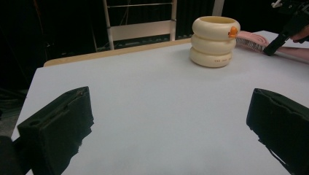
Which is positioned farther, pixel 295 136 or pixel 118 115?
pixel 118 115

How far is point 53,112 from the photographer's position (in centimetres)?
6.3

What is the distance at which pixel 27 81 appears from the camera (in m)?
1.332

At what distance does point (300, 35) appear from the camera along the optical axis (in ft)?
1.171

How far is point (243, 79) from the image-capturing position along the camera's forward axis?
0.334m

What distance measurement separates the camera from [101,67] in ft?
1.244

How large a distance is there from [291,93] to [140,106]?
28.3cm

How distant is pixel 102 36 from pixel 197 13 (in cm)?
142.5

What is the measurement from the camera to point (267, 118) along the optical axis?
0.077 m

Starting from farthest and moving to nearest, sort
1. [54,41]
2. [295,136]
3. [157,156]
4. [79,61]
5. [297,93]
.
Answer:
[54,41]
[79,61]
[297,93]
[157,156]
[295,136]

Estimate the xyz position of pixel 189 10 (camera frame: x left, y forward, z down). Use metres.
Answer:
(-0.492, 2.244, -1.100)

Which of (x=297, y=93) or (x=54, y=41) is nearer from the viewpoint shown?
(x=297, y=93)

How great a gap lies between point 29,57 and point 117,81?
1323 millimetres

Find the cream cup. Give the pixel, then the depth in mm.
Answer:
[212,42], 340 mm

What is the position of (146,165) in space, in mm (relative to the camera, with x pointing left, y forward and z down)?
(9, 180, 88)

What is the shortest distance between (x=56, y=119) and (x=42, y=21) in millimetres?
1940

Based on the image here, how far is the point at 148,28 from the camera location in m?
1.809

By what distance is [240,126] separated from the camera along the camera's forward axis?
0.743 ft
